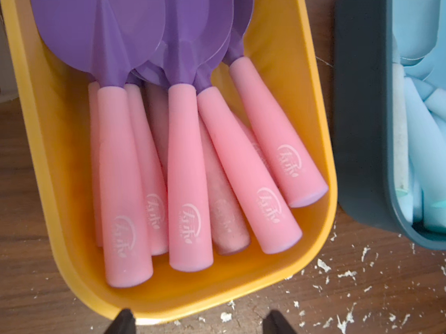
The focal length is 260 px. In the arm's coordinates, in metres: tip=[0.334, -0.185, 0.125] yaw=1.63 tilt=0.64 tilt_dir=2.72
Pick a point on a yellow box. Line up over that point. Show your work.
Yellow box: pixel (41, 140)
Where the gripper would land: (160, 256)
Gap right in the image ≈ -0.062 m
Gap up in the image ≈ 0.060 m
Image right, in the arm's axes = (cos(yaw), sin(yaw)) = (cos(1.63), sin(1.63)) = (-0.059, 0.998)
Image up, in the arm's axes = (-sin(yaw), cos(yaw)) = (-0.998, -0.059)
Move = gap right × image right + gap up × image up = -0.062 × (-0.059, 0.998) + 0.060 × (-0.998, -0.059) = (-0.056, -0.065) m
Target = tip + move = (0.334, -0.185) + (-0.056, -0.065) = (0.278, -0.250) m
Distance to move = √((-0.056)² + (-0.065)²) = 0.086 m
Lined up to begin with (within 0.02 m)? 0.086 ≥ 0.02, so no
